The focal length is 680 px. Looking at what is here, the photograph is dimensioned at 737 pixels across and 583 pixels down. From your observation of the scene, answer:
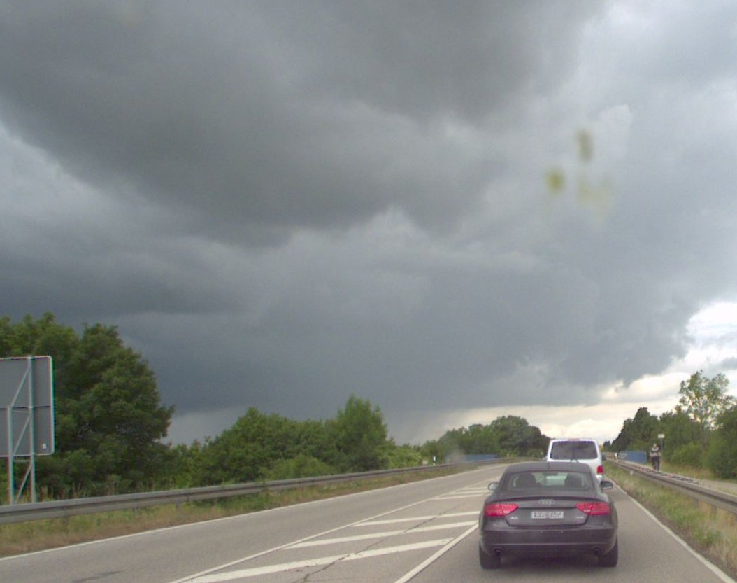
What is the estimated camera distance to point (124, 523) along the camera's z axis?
15.8 m

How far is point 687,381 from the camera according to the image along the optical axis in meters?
40.0

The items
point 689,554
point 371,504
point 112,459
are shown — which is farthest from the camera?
point 112,459

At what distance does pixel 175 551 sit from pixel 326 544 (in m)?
2.32

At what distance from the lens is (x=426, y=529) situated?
13403 mm

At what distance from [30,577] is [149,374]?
24.4 m

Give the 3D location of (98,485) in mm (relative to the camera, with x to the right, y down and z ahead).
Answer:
(-10429, 7917, 30605)

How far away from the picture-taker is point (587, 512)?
293 inches

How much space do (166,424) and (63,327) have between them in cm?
560

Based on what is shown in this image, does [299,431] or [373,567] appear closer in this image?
[373,567]

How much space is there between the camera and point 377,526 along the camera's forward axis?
47.2ft

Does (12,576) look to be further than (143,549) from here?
No

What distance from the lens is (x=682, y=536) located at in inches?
400

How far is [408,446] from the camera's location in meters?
56.0

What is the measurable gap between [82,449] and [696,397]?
32.5 metres

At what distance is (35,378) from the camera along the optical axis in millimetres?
16454

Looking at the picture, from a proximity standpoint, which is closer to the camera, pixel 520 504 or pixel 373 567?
pixel 520 504

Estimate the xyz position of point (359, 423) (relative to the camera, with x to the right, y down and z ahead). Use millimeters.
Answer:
(-428, 7781, 42529)

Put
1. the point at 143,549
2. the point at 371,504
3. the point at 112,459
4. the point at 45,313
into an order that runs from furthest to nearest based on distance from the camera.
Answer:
the point at 45,313, the point at 112,459, the point at 371,504, the point at 143,549

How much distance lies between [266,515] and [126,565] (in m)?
8.33

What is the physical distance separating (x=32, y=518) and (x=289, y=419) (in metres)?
28.6

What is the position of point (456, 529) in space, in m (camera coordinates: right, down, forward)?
(1.69, 4.59, 13.12)

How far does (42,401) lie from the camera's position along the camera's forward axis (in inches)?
646
